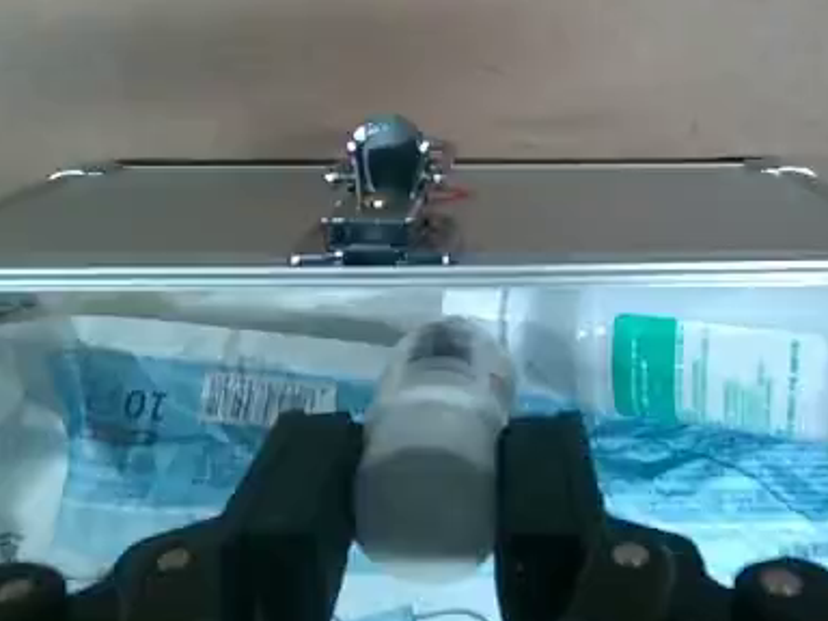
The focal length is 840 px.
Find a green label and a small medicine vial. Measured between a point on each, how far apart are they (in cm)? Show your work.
Green label: at (712, 361), depth ≈ 18.3 cm
Small medicine vial: at (428, 438), depth ≈ 12.8 cm
Difference in the image plane ≈ 5.9 cm
Depth difference = 18.3 - 12.8 = 5.5 cm
Straight-line distance = √(difference in the image plane² + depth difference²) = √(5.9² + 5.5²) = 8.1 cm
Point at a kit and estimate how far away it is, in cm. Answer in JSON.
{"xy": [410, 242], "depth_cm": 17.5}
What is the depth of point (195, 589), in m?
0.09
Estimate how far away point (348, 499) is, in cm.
12.7
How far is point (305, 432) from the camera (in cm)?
13.2
